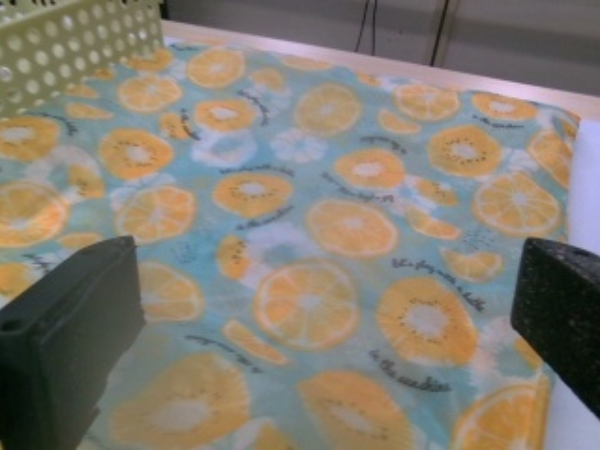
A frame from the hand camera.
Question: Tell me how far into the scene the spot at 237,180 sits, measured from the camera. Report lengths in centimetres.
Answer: Roughly 26 cm from the viewpoint.

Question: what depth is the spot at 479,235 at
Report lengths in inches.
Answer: Depth: 9 in.

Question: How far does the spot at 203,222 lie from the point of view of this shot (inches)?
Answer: Estimated at 9 in.

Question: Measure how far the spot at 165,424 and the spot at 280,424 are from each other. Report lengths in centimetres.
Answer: Just about 4 cm.

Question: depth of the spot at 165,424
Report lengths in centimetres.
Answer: Looks like 14 cm.

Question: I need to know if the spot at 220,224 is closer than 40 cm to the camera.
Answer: yes

